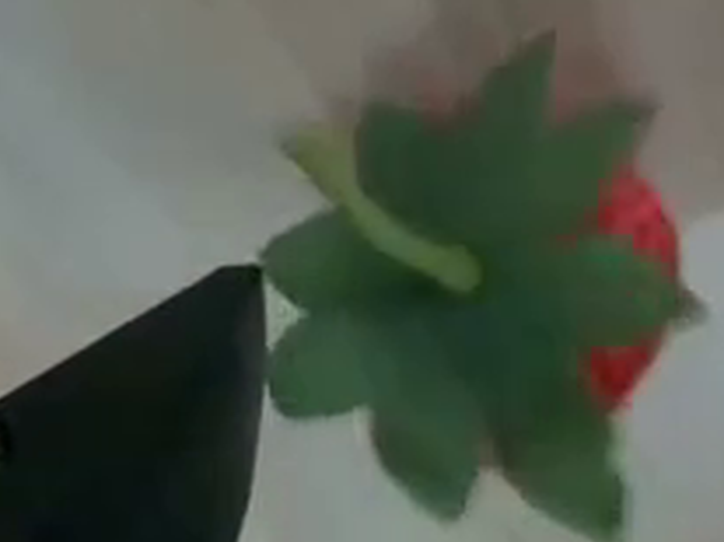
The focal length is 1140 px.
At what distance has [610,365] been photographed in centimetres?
12.4

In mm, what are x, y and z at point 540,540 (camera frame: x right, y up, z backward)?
(23, -34, -150)

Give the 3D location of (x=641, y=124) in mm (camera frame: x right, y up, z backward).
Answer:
(29, 15, -113)

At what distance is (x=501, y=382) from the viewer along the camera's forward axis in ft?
0.418

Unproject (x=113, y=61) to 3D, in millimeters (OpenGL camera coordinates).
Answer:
(-25, 21, -115)

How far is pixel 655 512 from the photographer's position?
0.477 ft

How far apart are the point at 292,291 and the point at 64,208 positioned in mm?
26

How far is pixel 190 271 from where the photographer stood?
13.0 centimetres

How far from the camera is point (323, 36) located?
11.1cm

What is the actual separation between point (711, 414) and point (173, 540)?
75 mm

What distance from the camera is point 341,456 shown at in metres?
0.145

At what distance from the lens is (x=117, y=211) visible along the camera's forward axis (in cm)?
12.6

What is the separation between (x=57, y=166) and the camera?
0.123 m

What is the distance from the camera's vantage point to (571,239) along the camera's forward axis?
0.117 m

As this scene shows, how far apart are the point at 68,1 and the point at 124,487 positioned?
2.23 inches

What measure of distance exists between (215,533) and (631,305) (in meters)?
0.051
